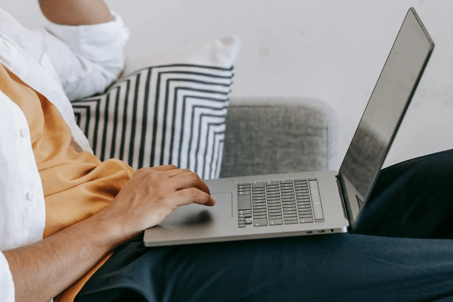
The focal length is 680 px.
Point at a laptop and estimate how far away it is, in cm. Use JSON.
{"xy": [311, 188], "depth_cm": 88.0}
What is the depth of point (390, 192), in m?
0.871
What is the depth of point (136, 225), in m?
0.805
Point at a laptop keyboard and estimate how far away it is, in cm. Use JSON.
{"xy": [279, 202], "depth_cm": 86.1}
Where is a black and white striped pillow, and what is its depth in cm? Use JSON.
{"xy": [161, 118], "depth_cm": 98.6}
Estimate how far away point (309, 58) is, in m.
1.212
